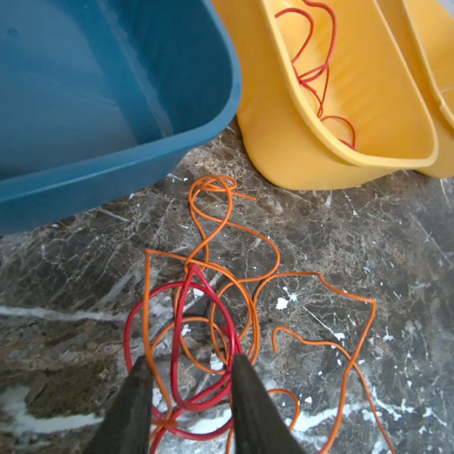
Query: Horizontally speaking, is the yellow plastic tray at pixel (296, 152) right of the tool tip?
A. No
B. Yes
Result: B. Yes
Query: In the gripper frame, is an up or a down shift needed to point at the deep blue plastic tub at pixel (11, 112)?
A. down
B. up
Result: B. up
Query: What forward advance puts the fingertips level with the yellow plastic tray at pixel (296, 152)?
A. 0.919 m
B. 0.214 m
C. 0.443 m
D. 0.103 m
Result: D. 0.103 m
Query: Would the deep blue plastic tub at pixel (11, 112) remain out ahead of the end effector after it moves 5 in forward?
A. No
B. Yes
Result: A. No
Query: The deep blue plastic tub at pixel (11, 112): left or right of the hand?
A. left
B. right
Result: A. left
